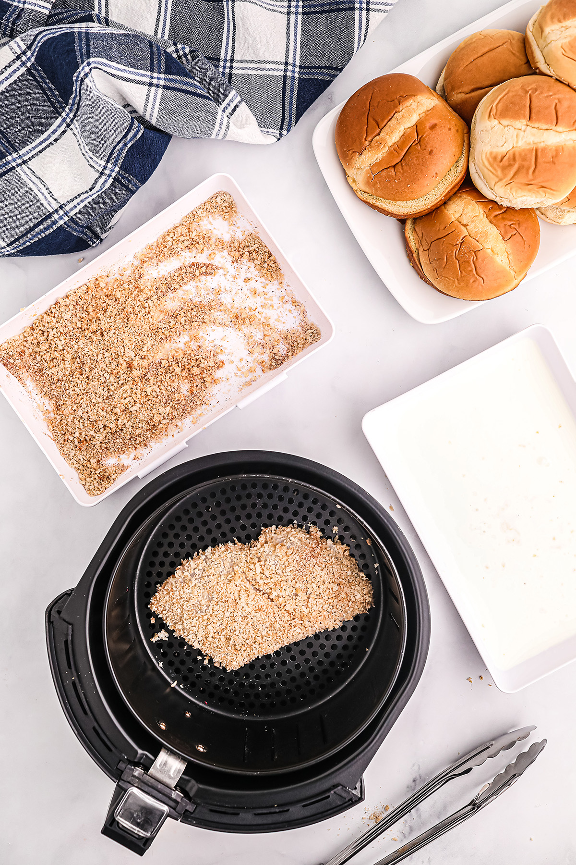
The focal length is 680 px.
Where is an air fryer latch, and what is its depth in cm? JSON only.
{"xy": [146, 802], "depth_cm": 39.1}
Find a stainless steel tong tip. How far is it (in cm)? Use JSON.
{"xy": [489, 751], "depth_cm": 50.3}
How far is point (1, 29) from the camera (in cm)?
48.2
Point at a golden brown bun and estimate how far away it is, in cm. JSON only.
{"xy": [402, 145], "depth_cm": 44.3}
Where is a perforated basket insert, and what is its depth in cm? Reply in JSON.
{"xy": [288, 662], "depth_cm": 49.9}
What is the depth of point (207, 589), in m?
0.479
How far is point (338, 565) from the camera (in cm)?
49.1
